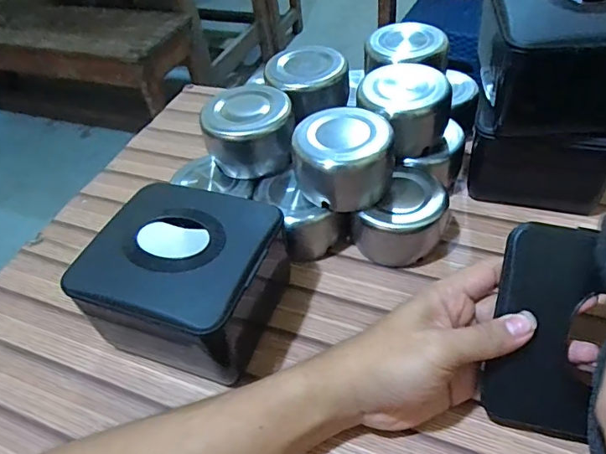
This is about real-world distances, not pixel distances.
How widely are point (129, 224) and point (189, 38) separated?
4.780 ft

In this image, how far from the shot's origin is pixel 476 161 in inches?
16.80

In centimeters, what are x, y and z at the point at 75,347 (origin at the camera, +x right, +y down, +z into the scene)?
(-18.4, 9.7, 38.7)

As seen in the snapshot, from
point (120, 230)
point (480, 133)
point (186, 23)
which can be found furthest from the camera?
point (186, 23)

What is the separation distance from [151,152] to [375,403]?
44.7cm

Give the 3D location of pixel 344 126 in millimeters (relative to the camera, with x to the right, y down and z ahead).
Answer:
(33, -81, 384)

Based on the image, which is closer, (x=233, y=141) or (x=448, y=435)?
(x=448, y=435)

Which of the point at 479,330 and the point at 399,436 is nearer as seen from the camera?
the point at 479,330

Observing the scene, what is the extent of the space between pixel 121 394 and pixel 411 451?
0.215 m

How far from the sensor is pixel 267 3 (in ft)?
6.814

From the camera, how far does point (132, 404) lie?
0.354 m

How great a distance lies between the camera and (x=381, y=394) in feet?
0.921

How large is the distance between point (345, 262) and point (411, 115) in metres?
0.141

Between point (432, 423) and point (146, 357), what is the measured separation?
217 millimetres

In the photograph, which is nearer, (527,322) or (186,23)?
(527,322)

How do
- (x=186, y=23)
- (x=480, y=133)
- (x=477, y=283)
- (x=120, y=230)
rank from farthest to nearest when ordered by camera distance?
(x=186, y=23) → (x=480, y=133) → (x=120, y=230) → (x=477, y=283)

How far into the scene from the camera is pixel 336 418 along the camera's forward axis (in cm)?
28.9

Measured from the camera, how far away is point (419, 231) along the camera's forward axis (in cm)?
38.4

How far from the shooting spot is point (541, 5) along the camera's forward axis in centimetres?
33.8

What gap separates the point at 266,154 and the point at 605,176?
287mm

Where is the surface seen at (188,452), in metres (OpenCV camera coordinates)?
(-0.064, 0.125, 0.264)

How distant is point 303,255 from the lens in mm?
415

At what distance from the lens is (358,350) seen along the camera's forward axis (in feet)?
0.964
